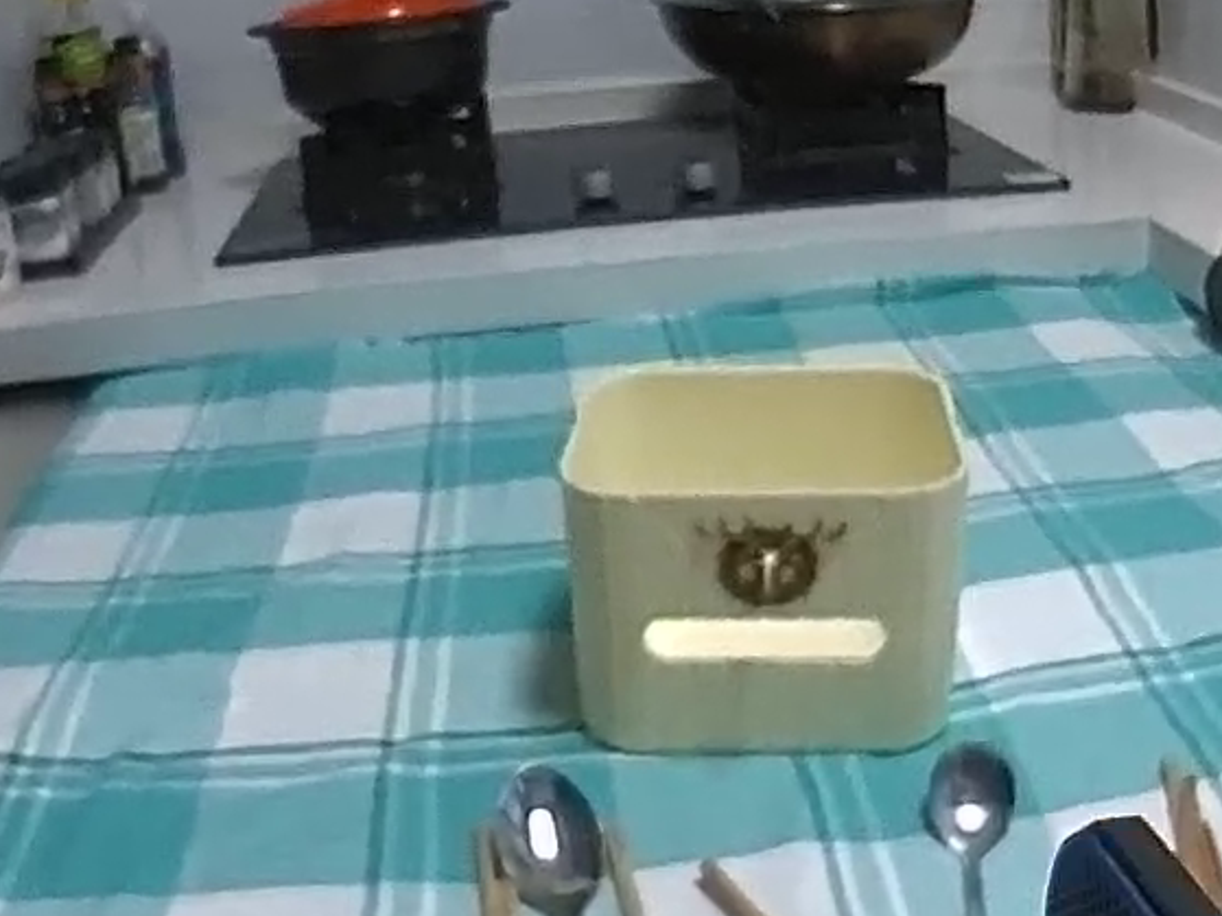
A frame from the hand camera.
- Looking at the cream utensil box seen at (759,519), how wide is it?
A) 153 mm B) 284 mm
- A
- Compute the depth of the cream utensil box seen at (759,519) in camera coordinates.
A) 508 mm B) 248 mm C) 121 mm
- A
- What's the depth to the metal spoon seen at (551,834)?
A) 266 mm B) 493 mm C) 913 mm
- B
- how far between the metal spoon seen at (551,834) and the cream utensil box seen at (759,519)
A) 75 mm B) 143 mm C) 272 mm
- B
